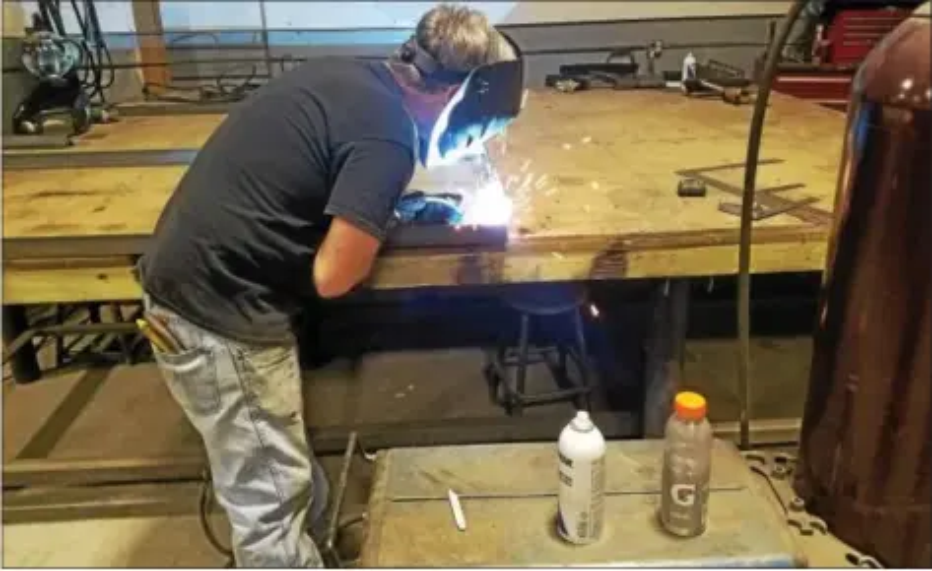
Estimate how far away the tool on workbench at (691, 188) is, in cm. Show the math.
Opposite edges: (676, 188), (706, 188)
True span ~ 6.9 cm
Span in the image = 706 - 676 = 30 px
Focal length ~ 860 px
Distance from the camera = focal length * true span / span in the image = 860 * 6.9 / 30 = 197.8 cm
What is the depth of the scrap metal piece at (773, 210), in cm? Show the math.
Opposite edges: (718, 207), (815, 202)
True span ~ 20.8 cm
Span in the image = sqrt((815 - 718)**2 + (207 - 202)**2) = 97 px
Distance from the camera = focal length * true span / span in the image = 860 * 20.8 / 97 = 184.4 cm
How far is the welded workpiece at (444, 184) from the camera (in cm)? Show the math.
Opposite edges: (386, 236), (508, 236)
True span ~ 24.5 cm
Span in the image = 508 - 386 = 122 px
Distance from the camera = focal length * true span / span in the image = 860 * 24.5 / 122 = 172.7 cm
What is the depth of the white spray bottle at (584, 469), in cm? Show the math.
Opposite edges: (582, 410), (580, 544)
True span ~ 17.4 cm
Span in the image = sqrt((582 - 580)**2 + (544 - 410)**2) = 134 px
Distance from the camera = focal length * true span / span in the image = 860 * 17.4 / 134 = 111.7 cm
